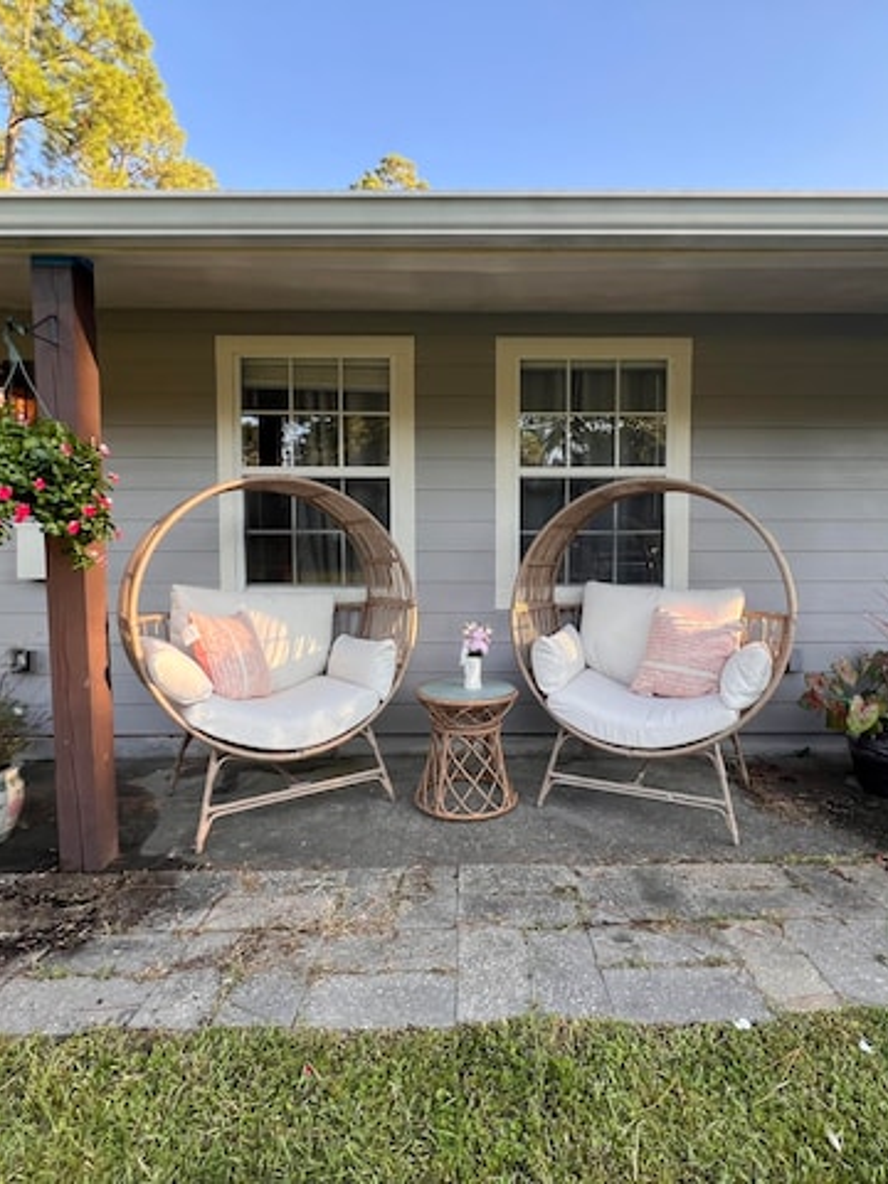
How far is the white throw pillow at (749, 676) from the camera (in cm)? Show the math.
Endpoints: (763, 641), (729, 709)
True span ~ 29.3 cm
Apparent span = sqrt((763 - 729)**2 + (709 - 641)**2) = 76 px
Focal length ~ 710 px
Depth = focal length * true span / apparent span = 710 * 29.3 / 76 = 273.7 cm
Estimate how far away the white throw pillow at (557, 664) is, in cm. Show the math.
Endpoints: (539, 636), (559, 691)
True span ~ 25.1 cm
Apparent span = sqrt((559 - 539)**2 + (691 - 636)**2) = 59 px
Depth = focal length * true span / apparent span = 710 * 25.1 / 59 = 302.1 cm
